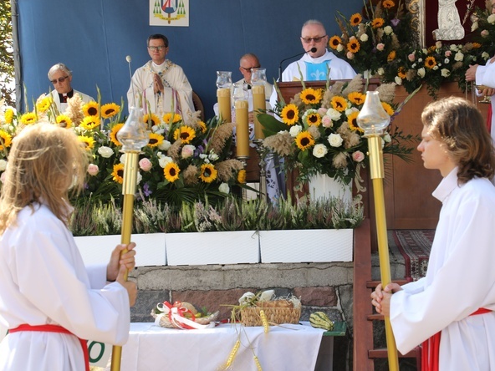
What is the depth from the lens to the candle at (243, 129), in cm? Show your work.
Opposite edges: (241, 99), (242, 159)
True size across the view ≈ 40.6 cm
Size in the image = √((242 - 241)² + (159 - 99)²) = 60 px
Focal length ≈ 840 px
Depth = focal length · true size / size in the image = 840 · 40.6 / 60 = 568.4 cm
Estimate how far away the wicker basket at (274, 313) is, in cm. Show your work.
Opposite edges: (239, 314), (301, 310)
True size across the view ≈ 35.1 cm
Size in the image = √((301 - 239)² + (314 - 310)²) = 62 px
Depth = focal length · true size / size in the image = 840 · 35.1 / 62 = 475.5 cm
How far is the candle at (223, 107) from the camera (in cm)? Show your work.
Opposite edges: (223, 87), (225, 122)
True size across the view ≈ 24.4 cm
Size in the image = √((225 - 223)² + (122 - 87)²) = 35 px
Depth = focal length · true size / size in the image = 840 · 24.4 / 35 = 585.6 cm
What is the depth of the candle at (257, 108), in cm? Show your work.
Opposite edges: (258, 84), (260, 139)
True size across the view ≈ 37.7 cm
Size in the image = √((260 - 258)² + (139 - 84)²) = 55 px
Depth = focal length · true size / size in the image = 840 · 37.7 / 55 = 575.8 cm
